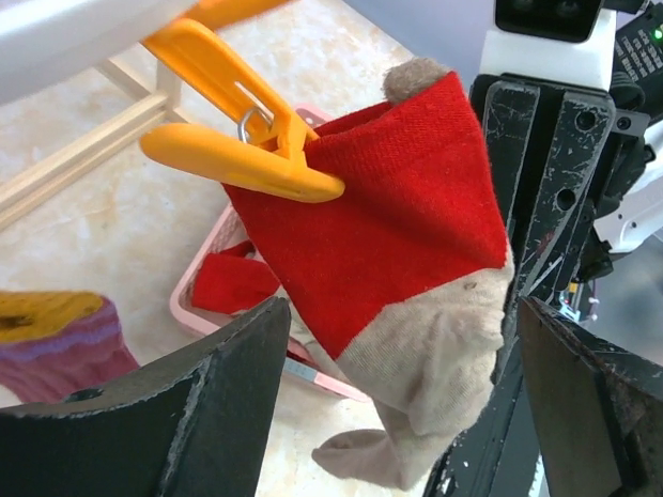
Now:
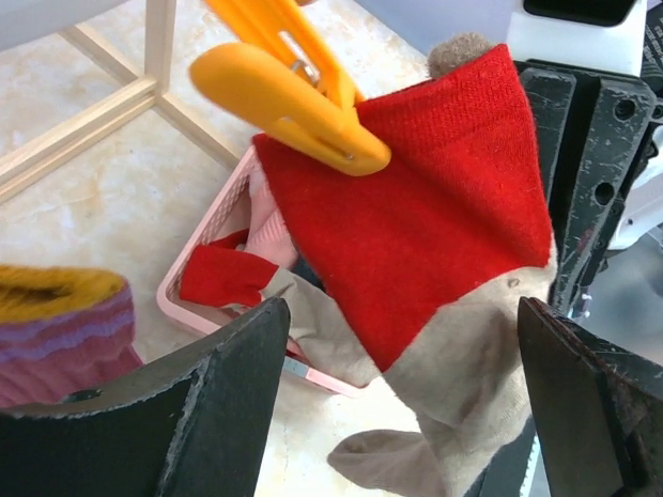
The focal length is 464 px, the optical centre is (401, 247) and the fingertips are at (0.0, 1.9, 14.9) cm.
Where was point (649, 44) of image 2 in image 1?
[628, 56]
